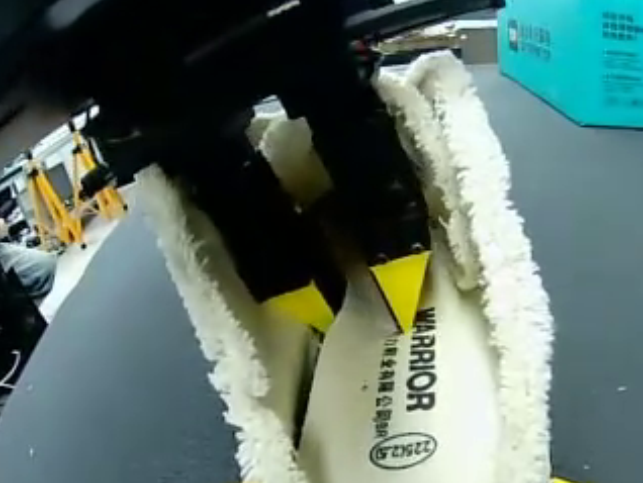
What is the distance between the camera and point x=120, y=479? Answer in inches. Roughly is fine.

The depth is 5 in.

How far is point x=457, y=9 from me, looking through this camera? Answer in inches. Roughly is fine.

3 in or so.

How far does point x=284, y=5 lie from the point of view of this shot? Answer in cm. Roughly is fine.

Its depth is about 9 cm.

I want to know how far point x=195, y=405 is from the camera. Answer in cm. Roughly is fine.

Approximately 16 cm.

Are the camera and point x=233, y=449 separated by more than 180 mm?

no

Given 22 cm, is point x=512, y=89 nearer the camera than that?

no

